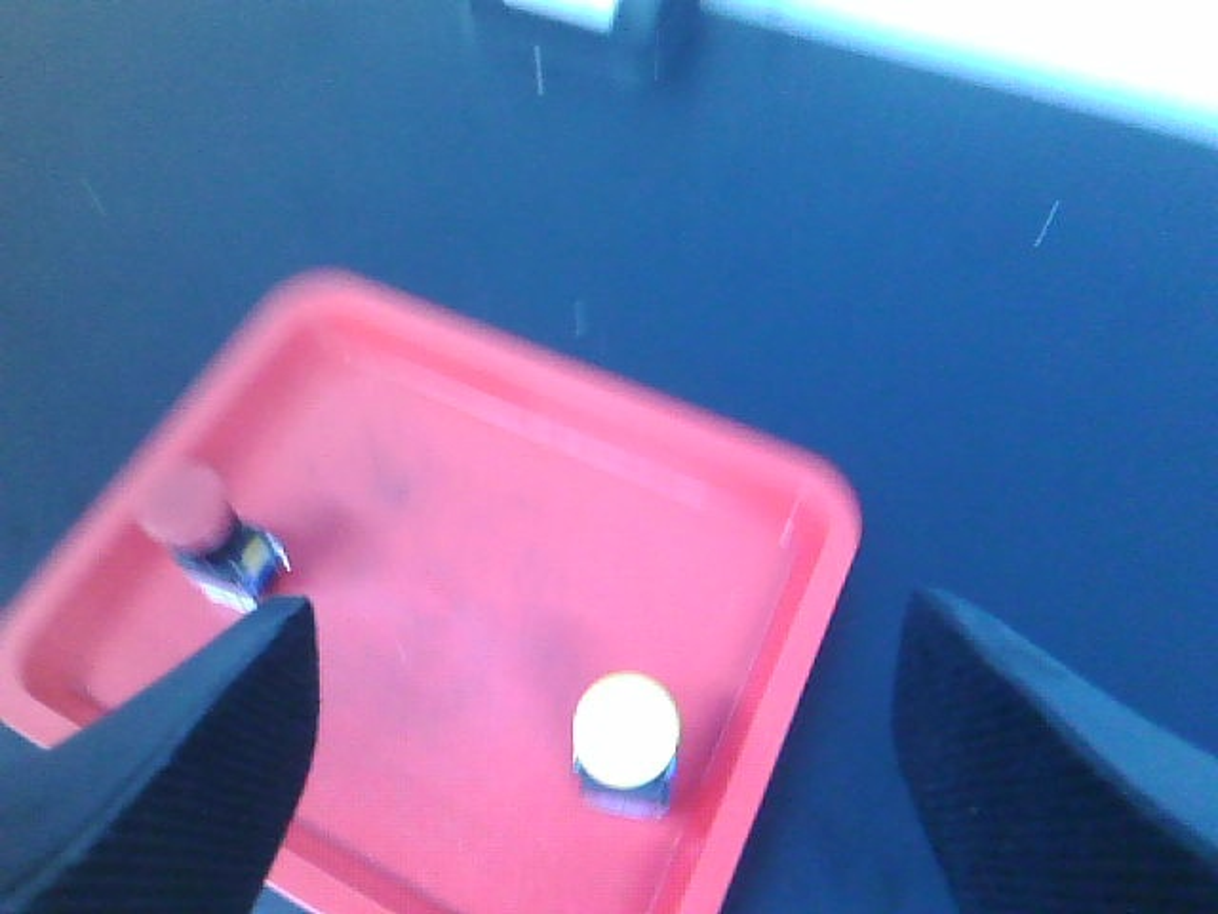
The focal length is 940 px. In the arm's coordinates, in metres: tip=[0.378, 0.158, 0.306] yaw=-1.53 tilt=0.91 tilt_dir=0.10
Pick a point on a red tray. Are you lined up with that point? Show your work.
Red tray: pixel (514, 524)
Spot straight below the gripper: (640, 888)
Offset right in the image ≈ -0.061 m
Offset up in the image ≈ 0.165 m
Image right, in the arm's axes = (cos(yaw), sin(yaw)) = (cos(-1.53), sin(-1.53)) = (0.041, -0.999)
Image up, in the arm's axes = (-sin(yaw), cos(yaw)) = (0.999, 0.041)
Move = offset right × image right + offset up × image up = -0.061 × (0.041, -0.999) + 0.165 × (0.999, 0.041) = (0.162, 0.068) m
Goal = tip + move = (0.378, 0.158) + (0.162, 0.068) = (0.540, 0.226) m
Length of the move = √(0.162² + 0.068²) = 0.176 m
Lined up (within 0.02 m)? 0.176 ≥ 0.02, so no
